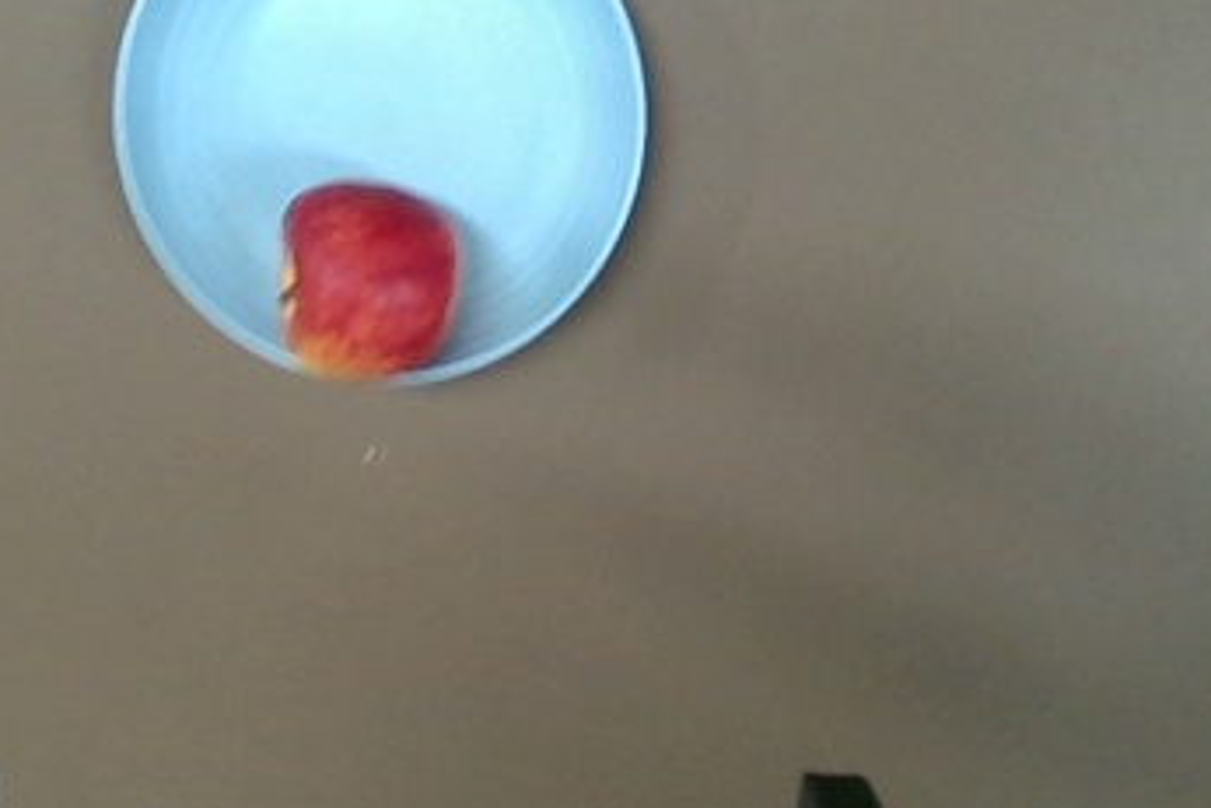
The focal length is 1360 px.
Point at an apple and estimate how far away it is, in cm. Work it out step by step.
Pixel: (369, 288)
Edges: (369, 183), (369, 376)
Apparent size = 376 − 183 = 193 px
Real size ≈ 6.8 cm
Distance = focal length × real size / apparent size = 1360 × 6.8 / 193 = 47.9 cm
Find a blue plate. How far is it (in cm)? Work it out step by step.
Pixel: (376, 12)
Edges: (116, 77), (644, 139)
Apparent size = √((644 − 116)² + (139 − 77)²) = 532 px
Real size ≈ 20.0 cm
Distance = focal length × real size / apparent size = 1360 × 20.0 / 532 = 51.1 cm
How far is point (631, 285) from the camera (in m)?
0.53
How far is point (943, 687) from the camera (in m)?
0.56
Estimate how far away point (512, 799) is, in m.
0.59
